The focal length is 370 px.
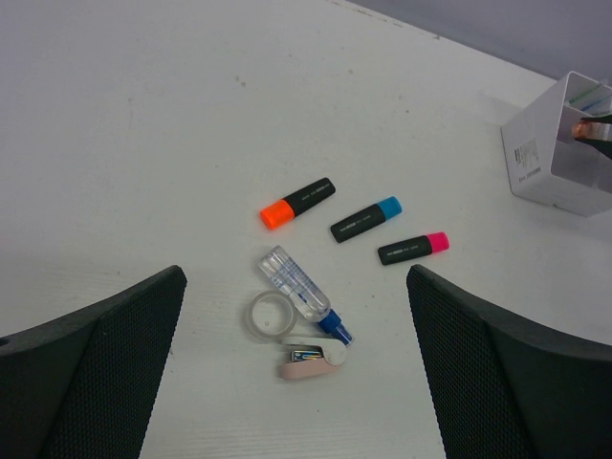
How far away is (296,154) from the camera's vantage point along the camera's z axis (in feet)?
1.578

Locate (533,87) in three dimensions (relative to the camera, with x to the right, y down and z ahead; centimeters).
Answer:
(45.0, -29.5, 75.0)

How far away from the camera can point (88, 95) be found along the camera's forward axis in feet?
1.343

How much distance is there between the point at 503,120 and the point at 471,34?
20.2 centimetres

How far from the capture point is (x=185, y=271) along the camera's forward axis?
0.379m

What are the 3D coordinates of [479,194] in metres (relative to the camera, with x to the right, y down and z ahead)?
(0.261, -0.059, 0.579)

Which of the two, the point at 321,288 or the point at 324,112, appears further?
the point at 324,112

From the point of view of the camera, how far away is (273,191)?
1.473 ft

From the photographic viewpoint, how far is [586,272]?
60.6 centimetres

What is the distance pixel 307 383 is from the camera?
1.256 ft

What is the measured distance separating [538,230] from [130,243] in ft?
1.954

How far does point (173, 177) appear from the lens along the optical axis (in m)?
0.411

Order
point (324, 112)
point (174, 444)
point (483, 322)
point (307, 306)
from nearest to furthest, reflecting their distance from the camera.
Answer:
1. point (483, 322)
2. point (174, 444)
3. point (307, 306)
4. point (324, 112)

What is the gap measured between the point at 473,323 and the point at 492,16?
0.800 m

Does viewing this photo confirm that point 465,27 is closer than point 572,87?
No

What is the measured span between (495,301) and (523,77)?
0.505 m

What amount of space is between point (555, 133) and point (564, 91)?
0.065m

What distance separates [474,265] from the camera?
0.523 meters

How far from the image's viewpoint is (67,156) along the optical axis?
1.240ft

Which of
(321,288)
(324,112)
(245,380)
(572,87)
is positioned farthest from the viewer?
(572,87)

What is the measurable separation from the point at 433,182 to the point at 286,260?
10.94 inches

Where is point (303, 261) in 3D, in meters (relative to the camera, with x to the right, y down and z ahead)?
(-0.010, 0.034, 0.431)

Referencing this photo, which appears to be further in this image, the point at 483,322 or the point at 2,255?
the point at 2,255
